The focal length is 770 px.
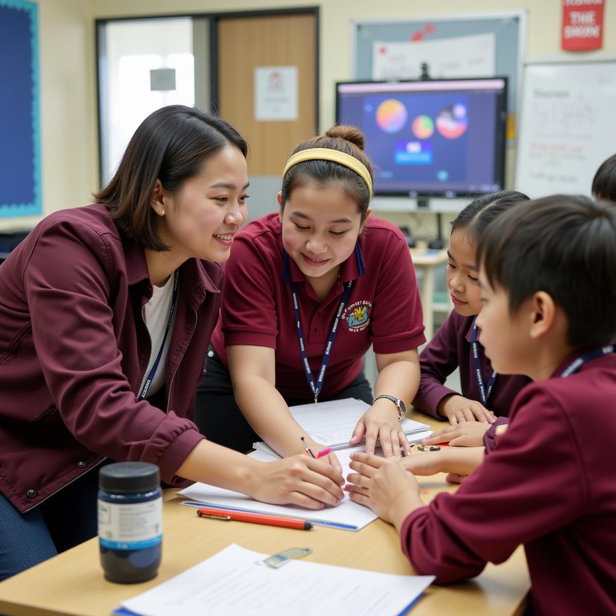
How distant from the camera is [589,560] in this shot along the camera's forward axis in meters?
0.92

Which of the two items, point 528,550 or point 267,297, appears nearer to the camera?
point 528,550

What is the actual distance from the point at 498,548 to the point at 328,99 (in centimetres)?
492

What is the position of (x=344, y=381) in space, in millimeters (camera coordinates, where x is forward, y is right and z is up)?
(2111, 100, -200)

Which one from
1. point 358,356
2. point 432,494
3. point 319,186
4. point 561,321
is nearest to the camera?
point 561,321

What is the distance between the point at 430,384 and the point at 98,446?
35.6 inches

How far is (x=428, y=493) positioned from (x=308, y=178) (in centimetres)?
74

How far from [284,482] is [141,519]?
0.34m

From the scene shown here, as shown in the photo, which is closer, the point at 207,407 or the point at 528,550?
the point at 528,550

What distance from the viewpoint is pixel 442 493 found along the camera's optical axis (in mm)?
1017

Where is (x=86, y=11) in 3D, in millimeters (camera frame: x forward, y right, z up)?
(6070, -1744, 2335)

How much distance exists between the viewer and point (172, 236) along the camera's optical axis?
5.09 feet

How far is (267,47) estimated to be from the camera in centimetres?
568

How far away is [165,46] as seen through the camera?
20.9 feet

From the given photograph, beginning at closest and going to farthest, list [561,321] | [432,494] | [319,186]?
[561,321] → [432,494] → [319,186]

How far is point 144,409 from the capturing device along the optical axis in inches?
48.3

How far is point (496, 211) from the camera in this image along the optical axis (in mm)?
1686

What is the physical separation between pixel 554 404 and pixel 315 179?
935 mm

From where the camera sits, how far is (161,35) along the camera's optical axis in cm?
639

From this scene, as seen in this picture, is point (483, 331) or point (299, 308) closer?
point (483, 331)

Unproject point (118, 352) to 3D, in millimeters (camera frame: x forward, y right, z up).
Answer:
(1316, -324, -76)

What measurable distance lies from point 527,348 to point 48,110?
212 inches

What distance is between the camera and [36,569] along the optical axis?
1.03 meters
